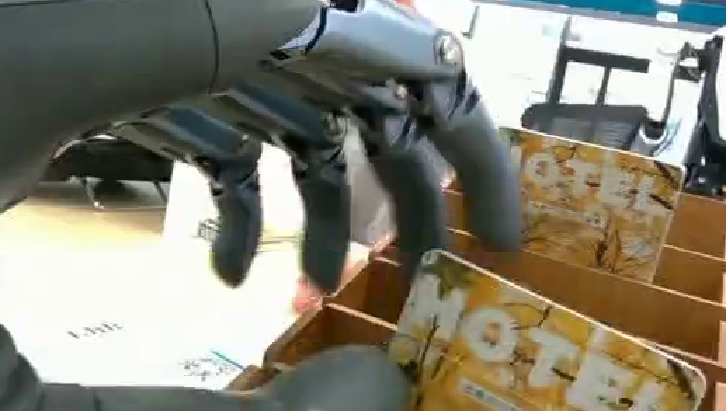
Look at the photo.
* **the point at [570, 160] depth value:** 16.4 cm
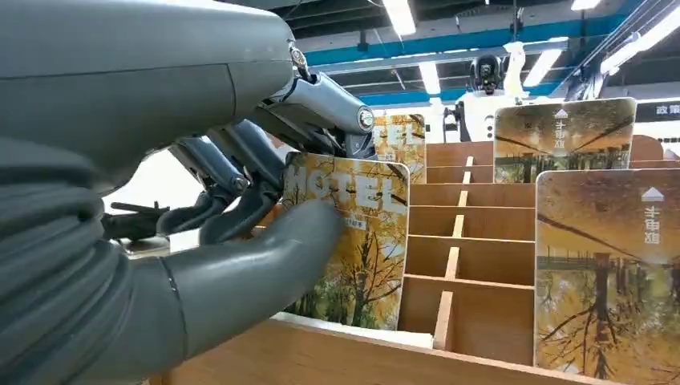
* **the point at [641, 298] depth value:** 8.5 cm
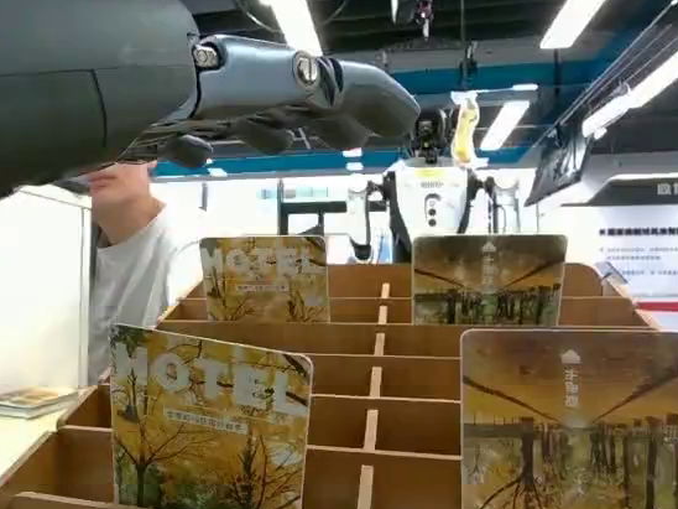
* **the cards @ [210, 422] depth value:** 11.8 cm
